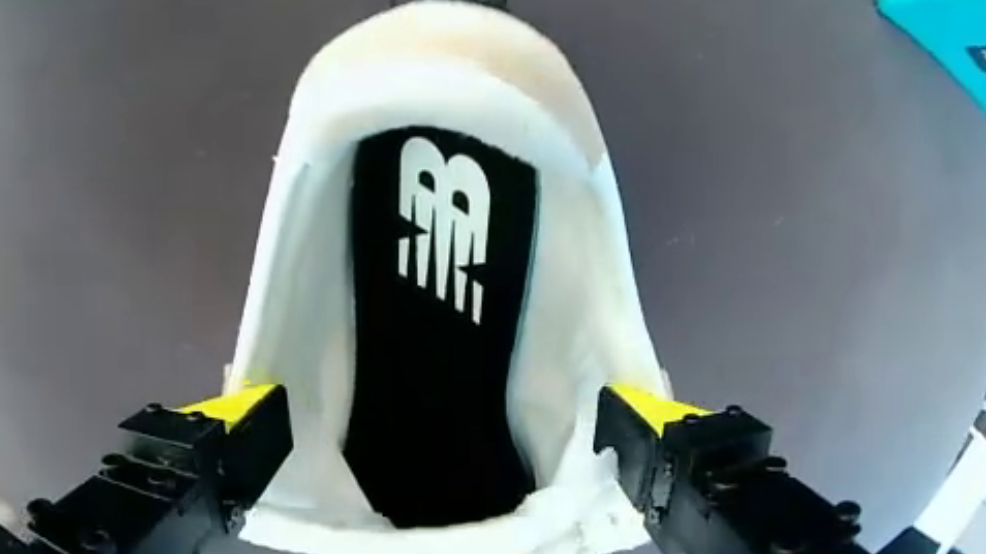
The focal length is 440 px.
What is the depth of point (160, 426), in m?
0.063
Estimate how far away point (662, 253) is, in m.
0.179
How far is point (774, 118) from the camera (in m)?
0.163
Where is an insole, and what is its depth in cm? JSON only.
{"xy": [445, 207], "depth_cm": 13.3}
